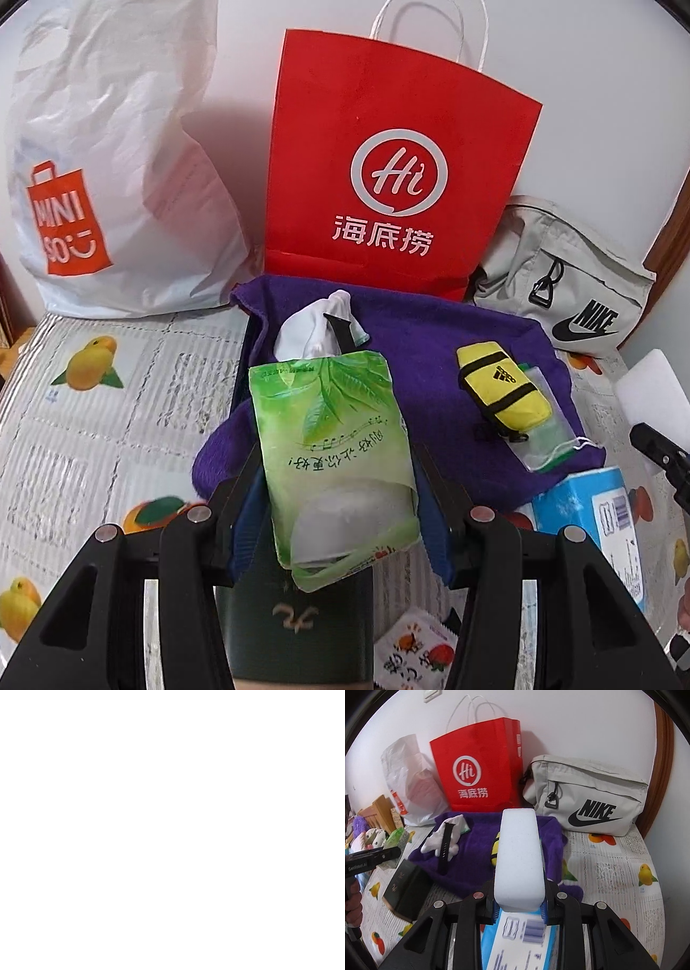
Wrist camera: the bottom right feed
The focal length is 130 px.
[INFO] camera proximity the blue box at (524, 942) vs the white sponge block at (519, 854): white sponge block
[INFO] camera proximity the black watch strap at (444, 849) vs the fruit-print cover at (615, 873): fruit-print cover
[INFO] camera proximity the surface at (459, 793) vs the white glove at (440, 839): white glove at (440, 839)
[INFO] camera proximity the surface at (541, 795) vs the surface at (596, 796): surface at (596, 796)
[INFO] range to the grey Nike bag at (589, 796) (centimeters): 25.8
